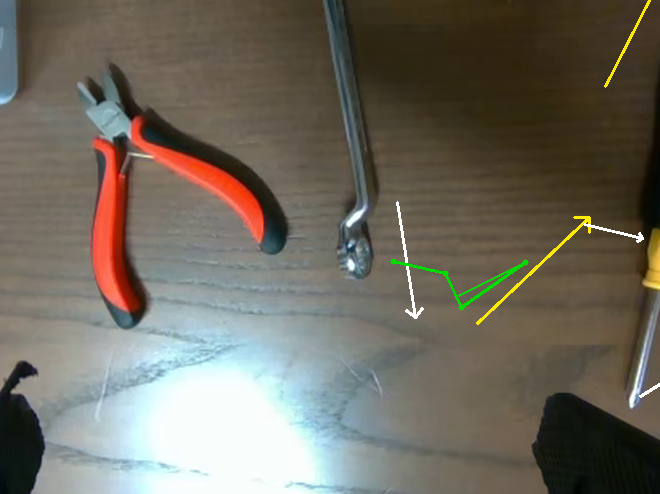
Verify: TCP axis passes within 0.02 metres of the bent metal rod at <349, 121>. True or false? False
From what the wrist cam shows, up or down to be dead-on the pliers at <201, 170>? Up
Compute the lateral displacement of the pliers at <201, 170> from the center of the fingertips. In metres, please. 0.035 metres left
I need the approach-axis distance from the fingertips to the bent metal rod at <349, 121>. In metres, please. Around 0.147 metres
